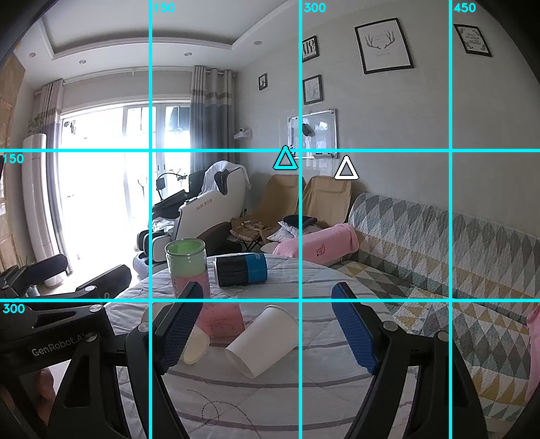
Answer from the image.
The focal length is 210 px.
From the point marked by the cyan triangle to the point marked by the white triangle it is 750 mm.
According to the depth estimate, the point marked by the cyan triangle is 2062 mm from the camera.
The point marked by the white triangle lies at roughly 1508 mm from the camera.
